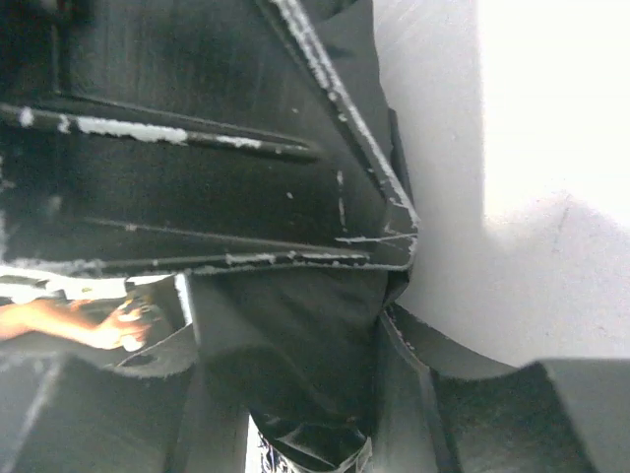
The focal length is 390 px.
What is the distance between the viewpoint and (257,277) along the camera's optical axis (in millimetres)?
88

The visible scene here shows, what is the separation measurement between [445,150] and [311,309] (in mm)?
55

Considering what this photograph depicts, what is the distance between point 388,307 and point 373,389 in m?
0.023

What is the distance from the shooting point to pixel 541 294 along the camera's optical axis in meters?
0.087

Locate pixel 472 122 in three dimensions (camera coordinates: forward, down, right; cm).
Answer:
(9.3, -2.9, 3.8)

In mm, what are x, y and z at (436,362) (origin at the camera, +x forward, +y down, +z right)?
(77, 24, 24)

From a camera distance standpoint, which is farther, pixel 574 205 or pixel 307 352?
pixel 307 352

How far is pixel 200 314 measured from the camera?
8.4 cm

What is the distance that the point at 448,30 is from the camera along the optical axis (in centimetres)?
9.3

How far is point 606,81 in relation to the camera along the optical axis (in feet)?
0.219

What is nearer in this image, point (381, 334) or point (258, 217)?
point (258, 217)

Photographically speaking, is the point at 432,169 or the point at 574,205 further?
the point at 432,169

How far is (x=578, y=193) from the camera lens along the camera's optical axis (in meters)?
0.075

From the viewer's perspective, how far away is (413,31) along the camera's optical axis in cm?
10.3

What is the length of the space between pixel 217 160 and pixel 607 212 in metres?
0.074

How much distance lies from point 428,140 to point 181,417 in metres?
0.090

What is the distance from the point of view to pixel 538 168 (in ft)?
0.265

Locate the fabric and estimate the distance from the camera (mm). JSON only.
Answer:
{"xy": [296, 366], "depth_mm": 97}
